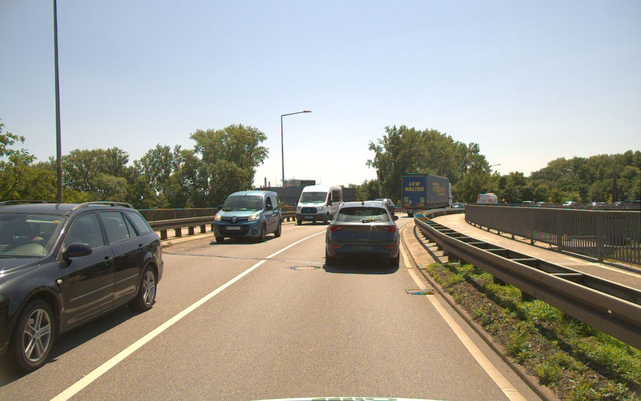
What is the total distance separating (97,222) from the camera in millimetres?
6377

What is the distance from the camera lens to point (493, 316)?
6.37 m

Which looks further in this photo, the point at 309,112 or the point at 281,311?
the point at 309,112

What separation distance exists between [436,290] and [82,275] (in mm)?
5748

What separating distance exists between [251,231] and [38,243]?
12372 mm

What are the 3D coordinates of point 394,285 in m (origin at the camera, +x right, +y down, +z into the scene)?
(1.25, 1.54, 9.90)

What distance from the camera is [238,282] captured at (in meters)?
10.2

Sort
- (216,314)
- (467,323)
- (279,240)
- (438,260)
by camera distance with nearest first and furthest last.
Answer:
(467,323) < (216,314) < (438,260) < (279,240)

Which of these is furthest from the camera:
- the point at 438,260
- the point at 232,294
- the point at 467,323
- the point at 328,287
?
the point at 438,260

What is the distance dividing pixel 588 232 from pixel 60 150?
52.4ft

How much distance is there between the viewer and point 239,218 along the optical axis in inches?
751

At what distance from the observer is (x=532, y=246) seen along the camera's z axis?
14766 millimetres

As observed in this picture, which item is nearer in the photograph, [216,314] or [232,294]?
[216,314]

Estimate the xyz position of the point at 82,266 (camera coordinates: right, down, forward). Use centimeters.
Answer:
(-256, 69, 569)

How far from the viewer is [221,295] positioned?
8772mm

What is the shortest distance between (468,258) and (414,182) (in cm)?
4337

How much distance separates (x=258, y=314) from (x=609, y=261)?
7478mm

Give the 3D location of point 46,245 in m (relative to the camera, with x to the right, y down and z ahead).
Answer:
(-3.49, 0.57, 6.74)

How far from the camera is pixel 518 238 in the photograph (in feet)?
57.7

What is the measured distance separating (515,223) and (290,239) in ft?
26.8

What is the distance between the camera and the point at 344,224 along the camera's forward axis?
1147 cm

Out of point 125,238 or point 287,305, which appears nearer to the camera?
point 125,238

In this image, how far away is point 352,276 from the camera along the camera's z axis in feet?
36.1
